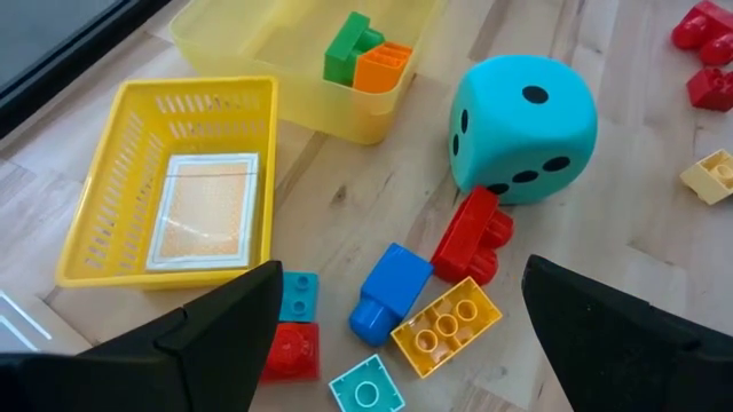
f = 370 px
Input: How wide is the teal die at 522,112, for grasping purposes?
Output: I'd estimate 96 millimeters.
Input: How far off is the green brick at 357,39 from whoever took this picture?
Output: Maybe 331 millimeters.
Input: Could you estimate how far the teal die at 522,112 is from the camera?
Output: Close to 232 millimeters.
